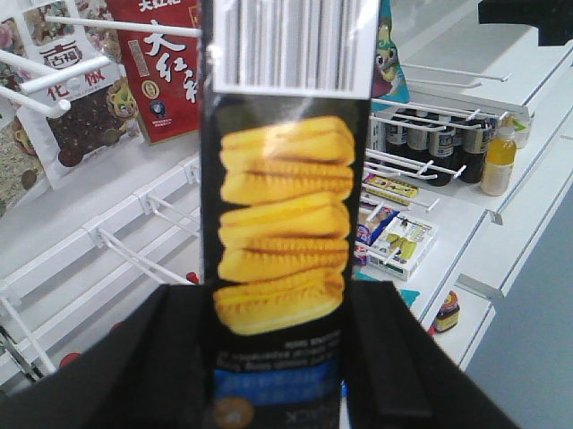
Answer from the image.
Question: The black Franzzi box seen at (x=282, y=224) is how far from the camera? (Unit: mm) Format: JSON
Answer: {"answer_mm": 89}

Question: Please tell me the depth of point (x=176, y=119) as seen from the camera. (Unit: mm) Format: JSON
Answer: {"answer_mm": 615}

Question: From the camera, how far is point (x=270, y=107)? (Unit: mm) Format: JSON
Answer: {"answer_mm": 85}

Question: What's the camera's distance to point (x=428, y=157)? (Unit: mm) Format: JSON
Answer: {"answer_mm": 1180}

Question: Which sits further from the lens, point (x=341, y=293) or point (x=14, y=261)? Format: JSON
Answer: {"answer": "point (x=14, y=261)"}

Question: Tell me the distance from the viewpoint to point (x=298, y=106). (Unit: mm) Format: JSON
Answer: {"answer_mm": 85}

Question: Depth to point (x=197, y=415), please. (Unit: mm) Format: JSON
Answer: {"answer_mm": 87}

